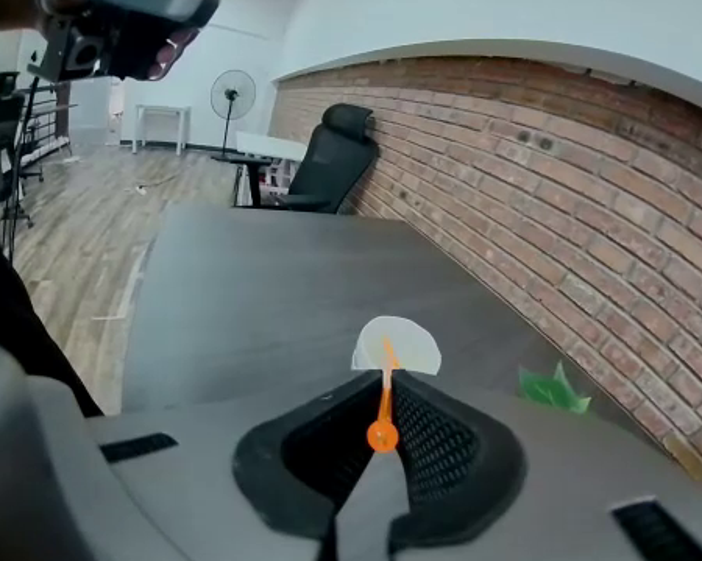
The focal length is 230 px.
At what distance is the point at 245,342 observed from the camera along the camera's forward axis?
0.319m

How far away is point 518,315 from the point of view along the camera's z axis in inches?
21.42

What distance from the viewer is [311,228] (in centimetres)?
64.5

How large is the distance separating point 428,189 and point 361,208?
18.30 inches

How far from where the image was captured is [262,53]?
2.754m

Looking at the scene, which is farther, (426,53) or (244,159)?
(244,159)

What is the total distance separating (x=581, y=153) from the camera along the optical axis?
35.2cm

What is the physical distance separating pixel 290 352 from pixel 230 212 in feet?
1.484

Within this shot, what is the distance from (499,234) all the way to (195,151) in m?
4.620

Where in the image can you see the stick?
(382, 435)

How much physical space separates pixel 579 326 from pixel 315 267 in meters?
0.648

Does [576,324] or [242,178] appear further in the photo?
[242,178]

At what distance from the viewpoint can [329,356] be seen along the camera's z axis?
340 mm

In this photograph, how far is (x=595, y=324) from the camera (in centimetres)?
37.7

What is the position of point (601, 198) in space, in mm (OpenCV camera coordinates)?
(567, -180, 335)

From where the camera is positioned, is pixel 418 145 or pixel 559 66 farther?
pixel 418 145

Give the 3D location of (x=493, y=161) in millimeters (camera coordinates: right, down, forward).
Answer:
(418, -356, 564)

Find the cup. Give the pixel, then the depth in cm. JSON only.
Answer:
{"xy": [418, 351], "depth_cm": 29.2}

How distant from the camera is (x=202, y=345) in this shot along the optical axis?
0.963ft
